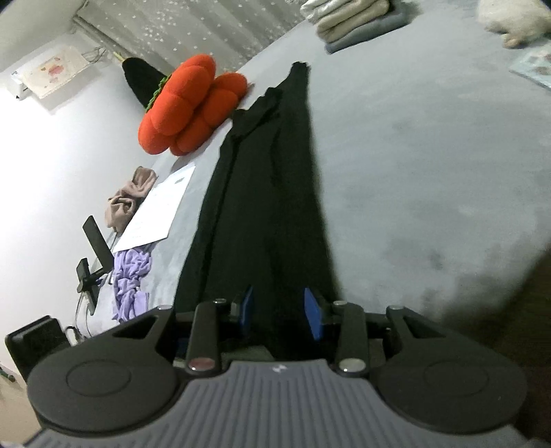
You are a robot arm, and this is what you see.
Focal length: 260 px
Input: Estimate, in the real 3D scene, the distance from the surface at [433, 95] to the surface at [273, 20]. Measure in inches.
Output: approx 94.9 in
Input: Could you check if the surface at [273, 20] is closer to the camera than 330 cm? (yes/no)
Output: yes
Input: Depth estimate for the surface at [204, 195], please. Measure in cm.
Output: Close to 44.7 cm.
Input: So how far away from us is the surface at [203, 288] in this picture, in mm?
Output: Roughly 272 mm from the viewpoint.
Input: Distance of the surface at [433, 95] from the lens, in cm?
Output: The surface at [433, 95] sits about 19.1 cm away.
